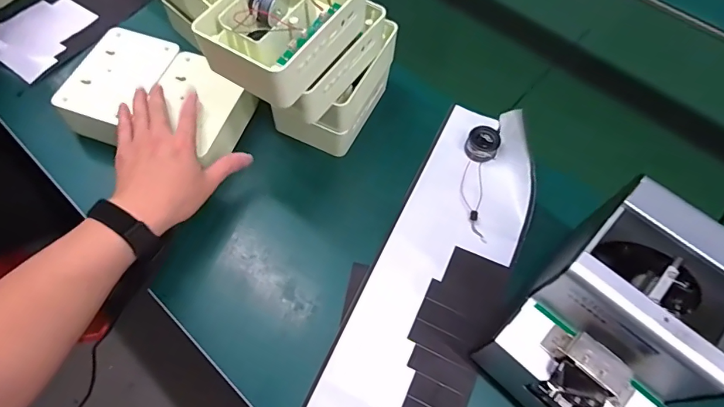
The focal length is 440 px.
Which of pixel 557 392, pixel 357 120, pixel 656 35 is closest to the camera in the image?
pixel 557 392

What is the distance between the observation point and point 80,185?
0.56 metres

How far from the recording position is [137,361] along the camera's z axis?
102.2 centimetres

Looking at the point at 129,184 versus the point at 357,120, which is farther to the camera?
the point at 357,120

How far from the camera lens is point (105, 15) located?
63.3 centimetres

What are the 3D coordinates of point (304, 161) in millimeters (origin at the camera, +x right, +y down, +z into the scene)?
(-73, -52, 544)

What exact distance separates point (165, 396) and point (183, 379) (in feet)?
0.18

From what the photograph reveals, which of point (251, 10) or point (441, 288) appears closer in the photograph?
point (251, 10)

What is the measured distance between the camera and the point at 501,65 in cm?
71.6

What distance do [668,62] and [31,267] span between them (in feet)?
3.26

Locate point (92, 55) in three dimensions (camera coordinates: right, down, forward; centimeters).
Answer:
(-33.5, -18.4, 52.1)

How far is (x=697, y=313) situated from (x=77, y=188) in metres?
0.69

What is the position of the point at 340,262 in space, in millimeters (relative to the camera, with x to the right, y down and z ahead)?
(-26, 65, 481)

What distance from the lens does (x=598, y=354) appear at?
34.6 centimetres

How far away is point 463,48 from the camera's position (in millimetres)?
748

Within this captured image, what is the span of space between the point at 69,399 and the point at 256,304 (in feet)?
2.91

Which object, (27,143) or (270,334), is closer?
(270,334)

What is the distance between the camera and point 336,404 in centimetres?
41.0

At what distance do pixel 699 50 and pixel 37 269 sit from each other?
3.258ft

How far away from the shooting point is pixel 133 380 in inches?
39.68

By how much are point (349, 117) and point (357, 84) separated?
3.9 cm

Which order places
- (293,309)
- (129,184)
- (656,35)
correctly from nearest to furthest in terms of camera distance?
1. (129,184)
2. (293,309)
3. (656,35)

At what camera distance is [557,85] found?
679 mm
